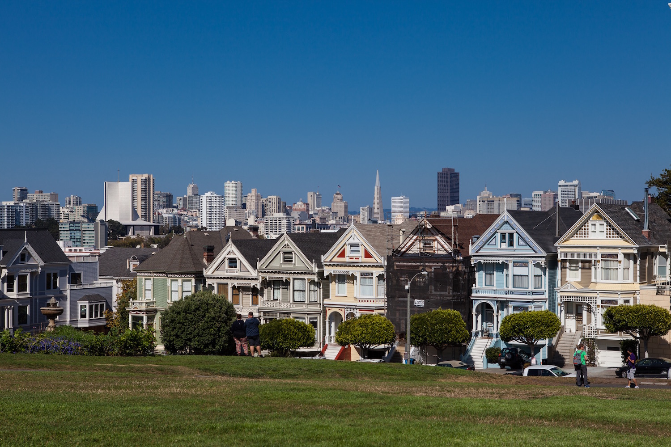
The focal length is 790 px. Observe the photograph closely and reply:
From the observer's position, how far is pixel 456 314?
52344 mm

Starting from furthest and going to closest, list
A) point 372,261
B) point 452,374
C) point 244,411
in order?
point 372,261 → point 452,374 → point 244,411

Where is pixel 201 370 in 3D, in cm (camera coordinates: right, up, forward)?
(-555, -607, 3266)

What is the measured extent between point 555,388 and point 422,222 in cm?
2874

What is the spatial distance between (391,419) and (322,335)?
40.7 m

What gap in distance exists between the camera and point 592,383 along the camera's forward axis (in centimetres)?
3641

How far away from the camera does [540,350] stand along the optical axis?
51.1 metres

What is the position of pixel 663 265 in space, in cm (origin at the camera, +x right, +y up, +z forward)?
(2190, -279, 5275)

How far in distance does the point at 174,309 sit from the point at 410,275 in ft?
56.0

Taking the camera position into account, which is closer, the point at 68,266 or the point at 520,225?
the point at 520,225

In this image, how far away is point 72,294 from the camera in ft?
227

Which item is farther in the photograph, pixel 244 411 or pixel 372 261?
pixel 372 261

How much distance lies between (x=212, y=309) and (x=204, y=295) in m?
1.86

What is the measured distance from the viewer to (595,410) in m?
22.4

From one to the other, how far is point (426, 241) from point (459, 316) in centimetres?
758

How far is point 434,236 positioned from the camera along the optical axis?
57.7 m

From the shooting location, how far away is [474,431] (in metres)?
18.9

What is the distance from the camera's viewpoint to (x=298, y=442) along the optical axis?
1753 centimetres

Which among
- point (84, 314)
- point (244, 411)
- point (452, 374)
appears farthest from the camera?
point (84, 314)

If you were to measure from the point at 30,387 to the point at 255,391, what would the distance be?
693 centimetres

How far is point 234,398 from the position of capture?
23.4 metres

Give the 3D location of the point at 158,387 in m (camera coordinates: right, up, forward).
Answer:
(-5.70, -5.28, 25.47)

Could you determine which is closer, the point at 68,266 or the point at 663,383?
the point at 663,383
